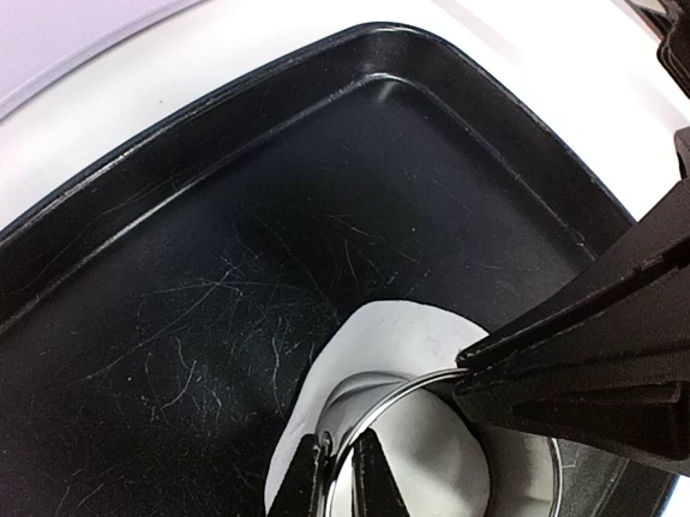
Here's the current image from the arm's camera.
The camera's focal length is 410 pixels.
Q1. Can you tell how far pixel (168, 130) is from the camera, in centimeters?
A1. Looks like 11.9 cm.

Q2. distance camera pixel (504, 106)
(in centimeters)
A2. 17.5 cm from the camera.

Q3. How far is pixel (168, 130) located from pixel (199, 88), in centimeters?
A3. Estimated: 3.8 cm.

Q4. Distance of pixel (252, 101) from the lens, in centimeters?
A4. Approximately 13.9 cm.

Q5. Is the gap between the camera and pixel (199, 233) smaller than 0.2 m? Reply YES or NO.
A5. YES

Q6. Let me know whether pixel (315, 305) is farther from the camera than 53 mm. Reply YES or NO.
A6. YES

